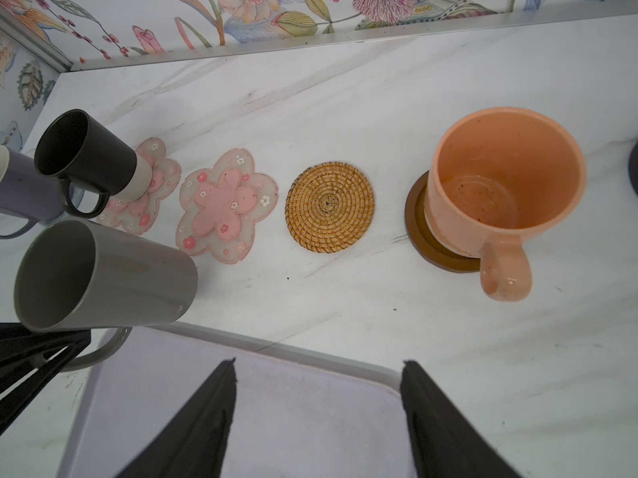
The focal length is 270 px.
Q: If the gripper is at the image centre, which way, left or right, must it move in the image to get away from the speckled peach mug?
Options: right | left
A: left
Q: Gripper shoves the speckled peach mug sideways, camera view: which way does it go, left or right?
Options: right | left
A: right
